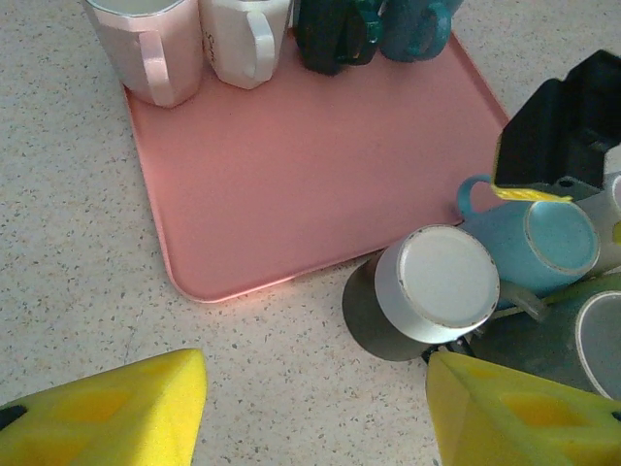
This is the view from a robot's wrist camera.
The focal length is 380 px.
[INFO] farther object (the surface at (511,259) | the surface at (311,346)): The surface at (311,346)
[INFO] the surface at (191,380) distance from lens: 8.4 cm
[INFO] depth at the surface at (209,309): 30.0 cm
[INFO] the surface at (27,307) camera range: 28.1 cm
[INFO] the surface at (56,197) depth estimate: 31.6 cm
[INFO] the surface at (55,183) range from camera: 32.1 cm
